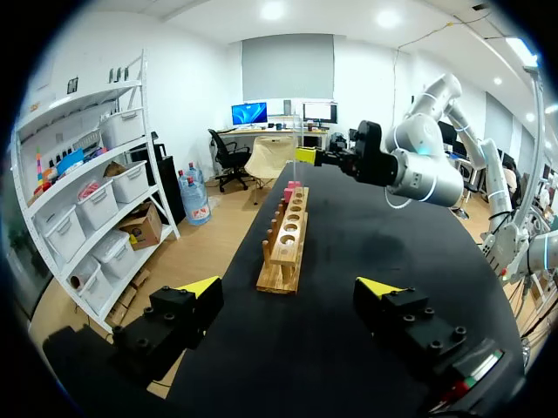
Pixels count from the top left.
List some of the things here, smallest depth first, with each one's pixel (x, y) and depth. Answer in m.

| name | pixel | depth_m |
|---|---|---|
| wooden test tube rack | [282, 249] | 0.262 |
| cardboard box | [143, 274] | 1.072 |
| cardboard box | [144, 225] | 1.093 |
| large water bottle | [193, 197] | 1.605 |
| beige chair | [269, 155] | 2.027 |
| black office chair | [233, 162] | 2.147 |
| gray window blind | [294, 65] | 2.272 |
| computer monitor | [323, 112] | 2.576 |
| computer monitor | [255, 112] | 2.596 |

